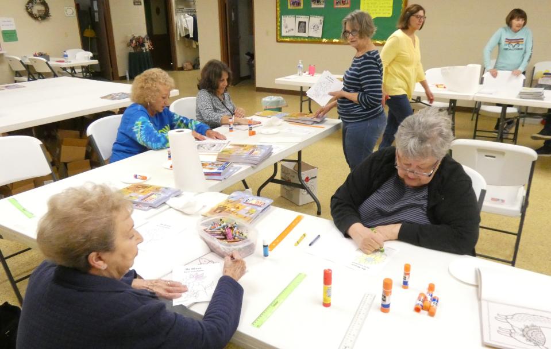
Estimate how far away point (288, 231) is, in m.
1.614
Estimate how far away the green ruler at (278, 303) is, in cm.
122.1
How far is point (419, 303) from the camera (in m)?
1.173
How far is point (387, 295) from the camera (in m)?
1.139
